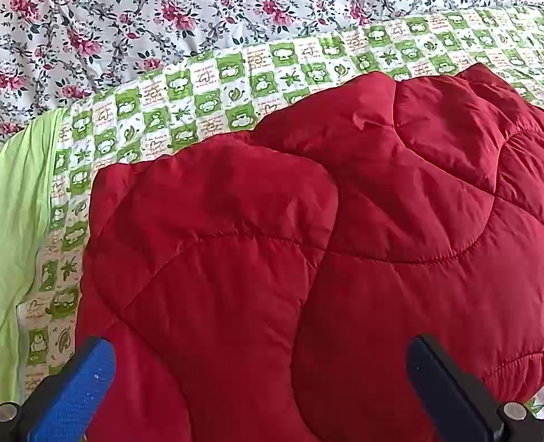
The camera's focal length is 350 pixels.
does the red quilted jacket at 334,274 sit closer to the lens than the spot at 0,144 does yes
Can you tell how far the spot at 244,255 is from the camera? The depth of the spot at 244,255 is 22 cm.
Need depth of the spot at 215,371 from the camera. Measured from the camera, the spot at 215,371 is 18 cm away.
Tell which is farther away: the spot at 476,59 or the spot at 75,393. Of the spot at 476,59 and the spot at 75,393, the more remote from the camera is the spot at 476,59.
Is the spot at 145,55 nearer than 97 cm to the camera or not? yes
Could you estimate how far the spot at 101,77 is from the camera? Along the camera's viewing axis, the spot at 101,77 is 47 cm out.
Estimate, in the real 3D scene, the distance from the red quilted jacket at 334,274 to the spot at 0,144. The direct distance between the red quilted jacket at 334,274 and the spot at 0,144 works out to 62 cm.
